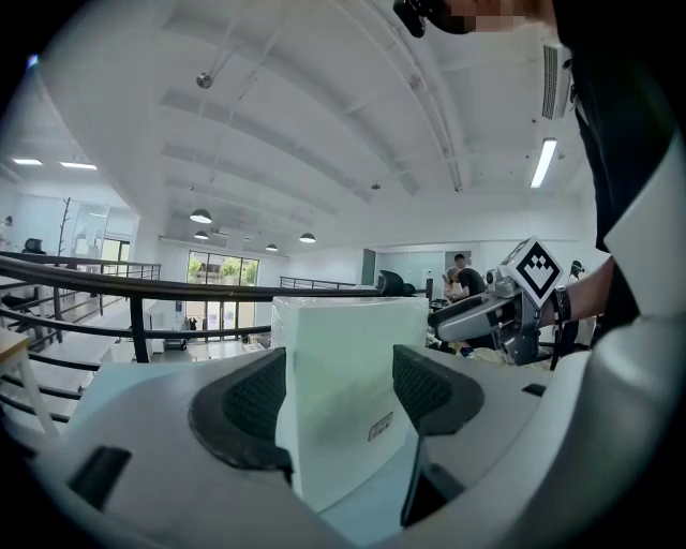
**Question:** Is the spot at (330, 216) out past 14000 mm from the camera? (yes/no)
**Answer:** no

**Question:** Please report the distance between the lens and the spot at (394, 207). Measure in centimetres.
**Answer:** 439.1 cm

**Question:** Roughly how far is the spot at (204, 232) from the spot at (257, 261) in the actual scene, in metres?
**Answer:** 2.686 m

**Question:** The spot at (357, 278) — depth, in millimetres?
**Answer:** 5342 mm

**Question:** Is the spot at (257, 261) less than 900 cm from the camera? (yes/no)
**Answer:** yes

